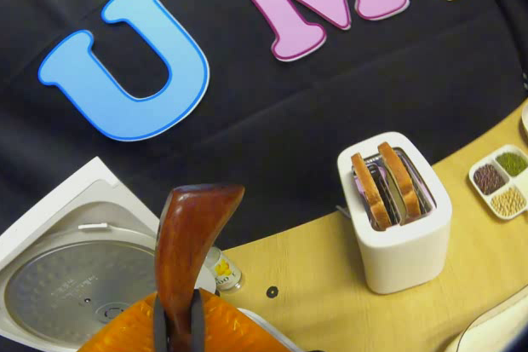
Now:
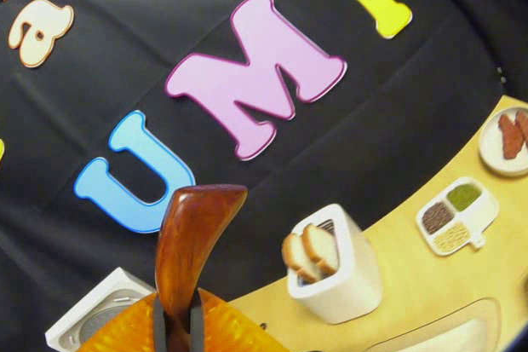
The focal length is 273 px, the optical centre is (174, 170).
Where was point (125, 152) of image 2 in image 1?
[122, 25]
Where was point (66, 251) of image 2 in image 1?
[11, 159]
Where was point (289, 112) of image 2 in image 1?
[345, 23]
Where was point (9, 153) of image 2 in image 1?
out of view
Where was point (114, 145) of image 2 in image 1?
[109, 15]
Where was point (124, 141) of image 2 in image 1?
[124, 11]
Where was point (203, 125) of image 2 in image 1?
[238, 9]
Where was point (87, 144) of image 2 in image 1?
[71, 14]
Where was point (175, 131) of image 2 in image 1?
[198, 9]
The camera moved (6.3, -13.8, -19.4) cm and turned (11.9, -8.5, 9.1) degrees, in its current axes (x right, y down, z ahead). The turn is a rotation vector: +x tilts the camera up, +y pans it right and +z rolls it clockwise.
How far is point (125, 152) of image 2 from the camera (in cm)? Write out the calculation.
Same point in image 1: (122, 25)
Lens distortion: too large to triangulate
Depth ≈ 70.6 cm
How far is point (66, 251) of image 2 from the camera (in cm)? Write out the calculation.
Same point in image 1: (11, 159)
Lens distortion: too large to triangulate
Depth ≈ 79.1 cm
